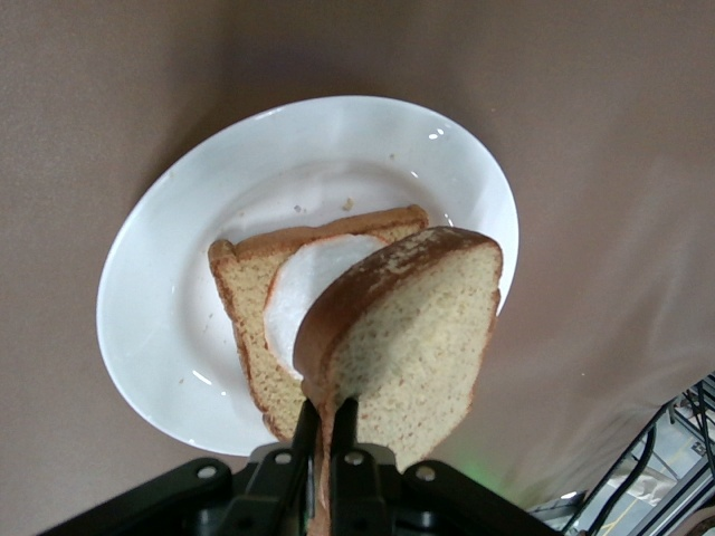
distance from the fried egg seen at (305, 285) to the spot at pixel (621, 32) = 22.0 cm
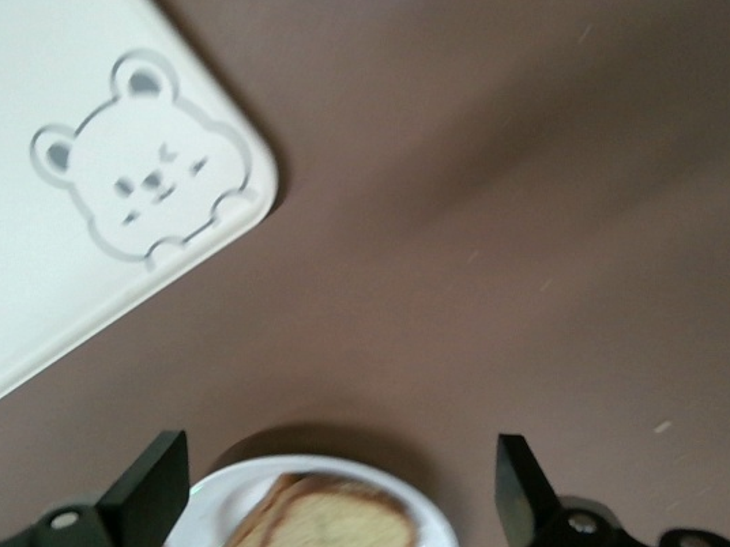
distance from the spot at pixel (343, 37) to the plate seen at (215, 510) = 35.8 cm
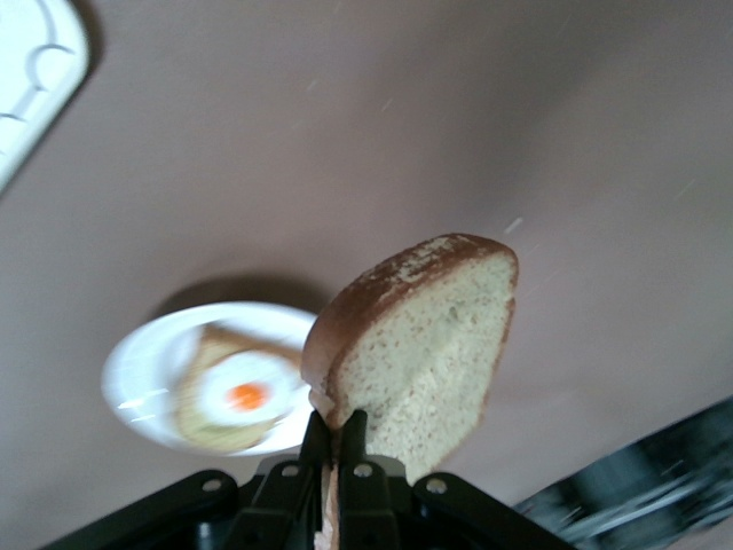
distance from the spot at pixel (70, 243) to the tray seen at (29, 69) = 12.5 cm
